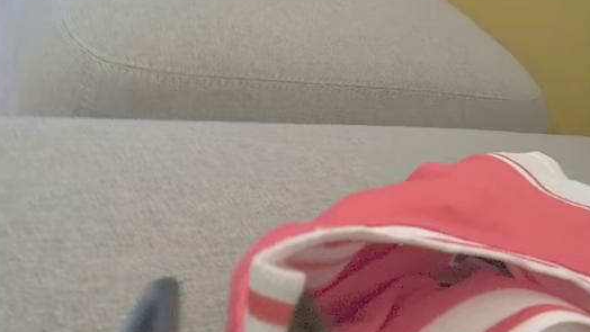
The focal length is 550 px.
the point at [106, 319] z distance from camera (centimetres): 16.8
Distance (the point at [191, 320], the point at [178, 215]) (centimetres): 5.9
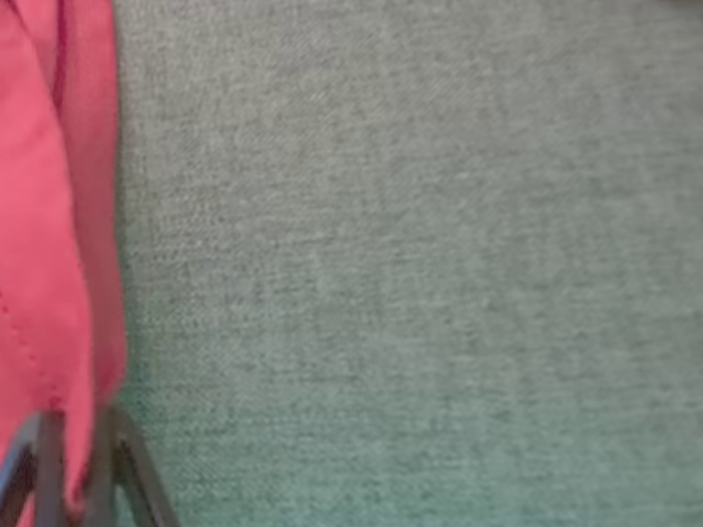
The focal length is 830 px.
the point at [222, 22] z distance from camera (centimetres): 15.6
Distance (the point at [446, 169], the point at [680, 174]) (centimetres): 3.1
